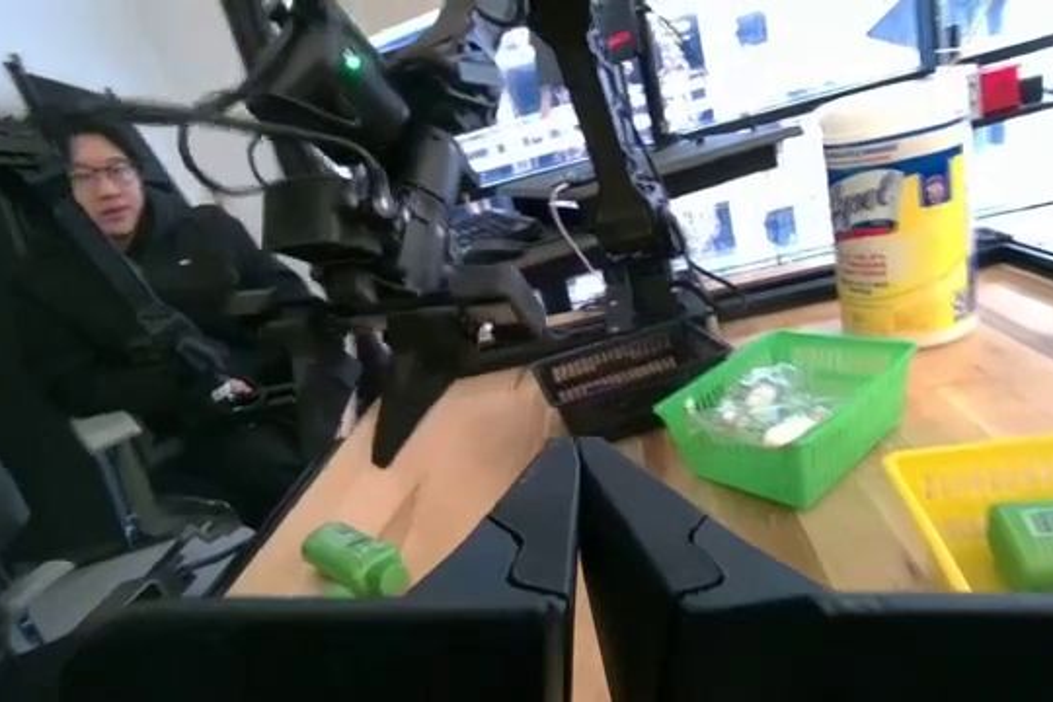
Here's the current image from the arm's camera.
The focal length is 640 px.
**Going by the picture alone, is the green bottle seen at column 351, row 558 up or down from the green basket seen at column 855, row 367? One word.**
down

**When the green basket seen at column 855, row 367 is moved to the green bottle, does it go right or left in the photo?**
left

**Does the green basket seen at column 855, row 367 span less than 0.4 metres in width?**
Yes.

